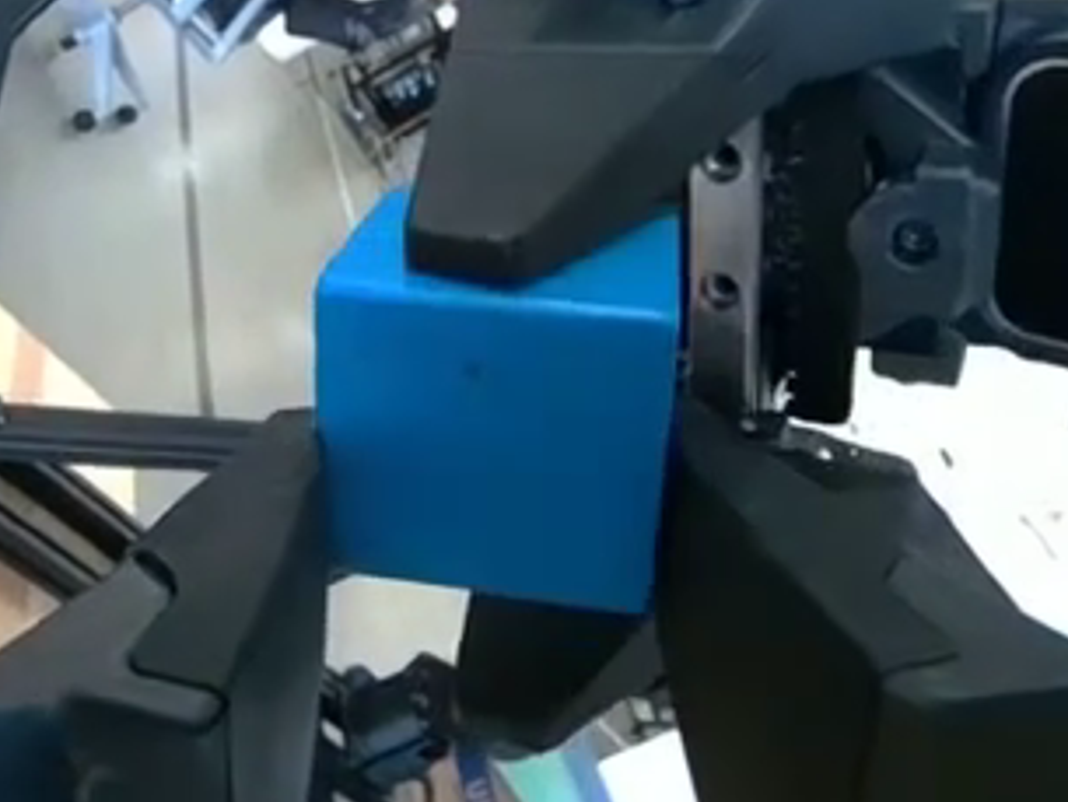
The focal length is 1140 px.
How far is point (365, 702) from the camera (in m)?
0.828
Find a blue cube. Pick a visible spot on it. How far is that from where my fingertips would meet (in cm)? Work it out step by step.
Where the fingertips would meet: pixel (488, 472), depth ≈ 11.0 cm
Blue cube: pixel (498, 422), depth ≈ 9.5 cm
Forward = object depth - fingertip depth = 9.5 - 11.0 = -1.5 cm
Right of the fingertips ≈ 0.0 cm
Down from the fingertips ≈ -0.7 cm
Straight-line distance = sqrt(forward^2 + right^2 + down^2) = sqrt((-1.5)^2 + 0.0^2 + (-0.7)^2) = 1.7 cm
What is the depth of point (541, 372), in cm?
9.3
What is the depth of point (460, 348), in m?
0.094
